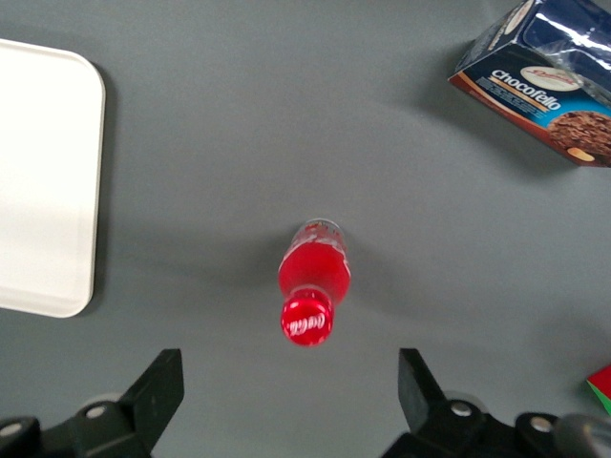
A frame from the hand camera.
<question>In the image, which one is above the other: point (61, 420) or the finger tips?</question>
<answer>The finger tips</answer>
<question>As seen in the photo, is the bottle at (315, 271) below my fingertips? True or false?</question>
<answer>False</answer>
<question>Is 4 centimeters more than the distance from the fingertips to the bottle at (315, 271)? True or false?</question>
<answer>False</answer>
